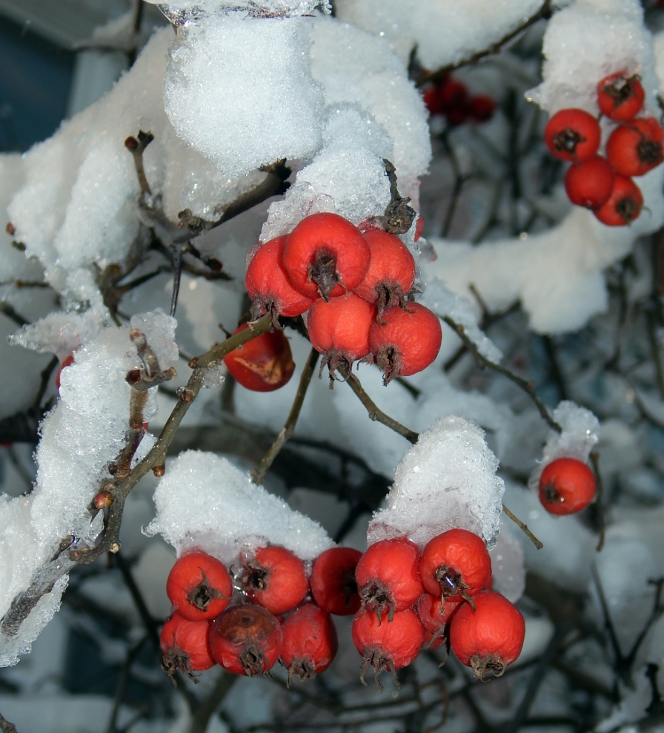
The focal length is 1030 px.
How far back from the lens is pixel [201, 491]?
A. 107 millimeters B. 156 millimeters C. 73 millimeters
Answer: B.
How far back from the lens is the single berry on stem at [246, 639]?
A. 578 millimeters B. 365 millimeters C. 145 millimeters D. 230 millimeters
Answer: C.
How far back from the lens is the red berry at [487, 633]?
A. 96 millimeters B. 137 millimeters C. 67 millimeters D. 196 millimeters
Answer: B.
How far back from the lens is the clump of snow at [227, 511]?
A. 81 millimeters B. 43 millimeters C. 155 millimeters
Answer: C.
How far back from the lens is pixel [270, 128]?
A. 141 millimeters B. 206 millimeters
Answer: A.
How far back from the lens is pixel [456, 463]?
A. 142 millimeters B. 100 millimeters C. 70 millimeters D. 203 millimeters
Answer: A.
